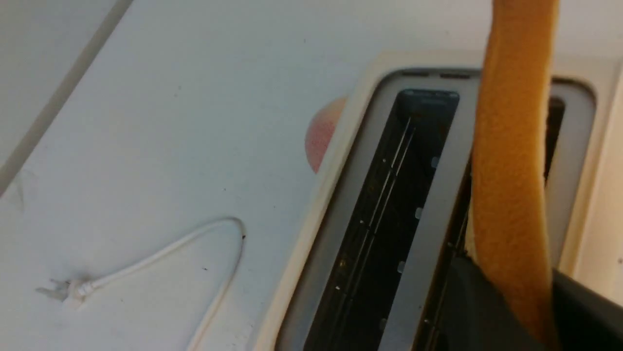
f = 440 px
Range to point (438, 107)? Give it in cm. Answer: The depth is 20.6 centimeters.
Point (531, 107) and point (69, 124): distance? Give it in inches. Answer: 27.6 inches or so.
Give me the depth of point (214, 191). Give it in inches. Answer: Maybe 18.6 inches.
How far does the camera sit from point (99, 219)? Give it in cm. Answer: The depth is 53.2 centimeters.
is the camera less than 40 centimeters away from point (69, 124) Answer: No.
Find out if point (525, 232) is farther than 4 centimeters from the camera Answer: Yes.
